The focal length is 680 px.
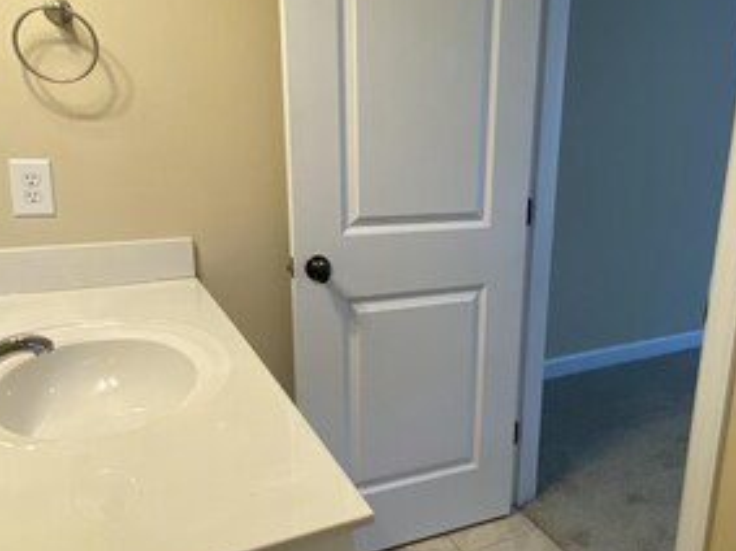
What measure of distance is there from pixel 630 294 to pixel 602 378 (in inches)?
17.9

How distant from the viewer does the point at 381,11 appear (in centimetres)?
158

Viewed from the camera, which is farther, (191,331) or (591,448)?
(591,448)

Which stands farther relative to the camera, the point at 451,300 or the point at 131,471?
the point at 451,300

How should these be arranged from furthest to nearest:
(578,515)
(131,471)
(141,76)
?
(578,515), (141,76), (131,471)

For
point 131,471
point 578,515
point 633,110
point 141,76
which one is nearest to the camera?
point 131,471

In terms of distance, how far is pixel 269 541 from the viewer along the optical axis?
2.29 ft

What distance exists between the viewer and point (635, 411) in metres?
2.75

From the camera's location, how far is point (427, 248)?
1744mm

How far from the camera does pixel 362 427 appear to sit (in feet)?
6.00

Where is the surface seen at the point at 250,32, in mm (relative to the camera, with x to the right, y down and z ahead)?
(-255, -562, 1635)

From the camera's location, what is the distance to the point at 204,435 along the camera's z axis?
3.00 ft

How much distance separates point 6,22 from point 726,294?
1523 mm

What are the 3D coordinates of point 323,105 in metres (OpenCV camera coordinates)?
(-0.09, -0.39, 1.58)

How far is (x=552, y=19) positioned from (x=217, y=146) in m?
0.92

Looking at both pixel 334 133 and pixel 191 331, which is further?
pixel 334 133

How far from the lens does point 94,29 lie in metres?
1.51

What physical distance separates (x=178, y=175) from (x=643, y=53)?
2230mm

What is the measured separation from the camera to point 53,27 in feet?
4.90

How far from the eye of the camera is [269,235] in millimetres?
1752

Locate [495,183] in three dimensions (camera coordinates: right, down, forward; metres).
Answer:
(0.35, -0.24, 1.76)

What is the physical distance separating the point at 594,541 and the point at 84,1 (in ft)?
6.24

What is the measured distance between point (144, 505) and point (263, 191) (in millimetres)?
1060
